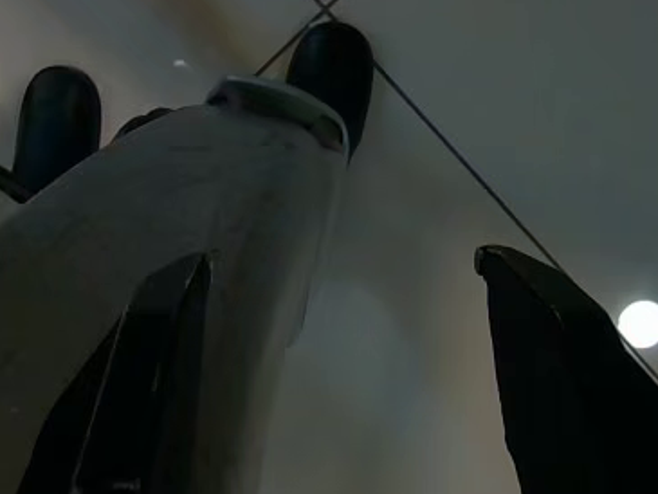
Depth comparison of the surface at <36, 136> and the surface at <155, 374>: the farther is the surface at <36, 136>.
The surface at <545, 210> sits 60.9 centimeters from the camera.
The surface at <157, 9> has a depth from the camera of 58.5 centimeters.
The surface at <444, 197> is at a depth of 61.0 centimeters.
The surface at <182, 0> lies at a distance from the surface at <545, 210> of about 34.5 centimeters.
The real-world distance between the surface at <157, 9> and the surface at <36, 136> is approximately 14.4 centimeters.
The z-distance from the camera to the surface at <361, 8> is 58.2 centimeters.
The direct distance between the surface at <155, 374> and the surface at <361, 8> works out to 54.1 centimeters.
